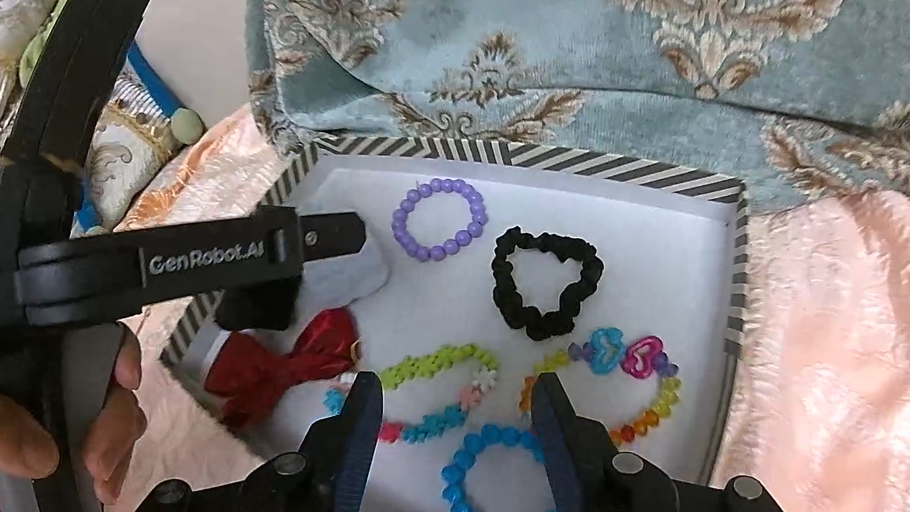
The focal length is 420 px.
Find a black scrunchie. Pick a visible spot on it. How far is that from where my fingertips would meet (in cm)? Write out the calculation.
Where the fingertips would meet: at (453, 394), depth ≈ 12.9 cm
Black scrunchie: at (541, 325), depth ≈ 20.8 cm
Forward = object depth − fingertip depth = 20.8 − 12.9 = 7.9 cm
Right of the fingertips ≈ 4.5 cm
Down from the fingertips ≈ -1.3 cm
Straight-line distance = √(forward² + right² + down²) = √(7.9² + 4.5² + (-1.3)²) = 9.2 cm
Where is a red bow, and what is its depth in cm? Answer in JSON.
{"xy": [249, 374], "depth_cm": 22.8}
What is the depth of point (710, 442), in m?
0.136
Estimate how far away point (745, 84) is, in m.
0.209
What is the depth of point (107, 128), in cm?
54.0
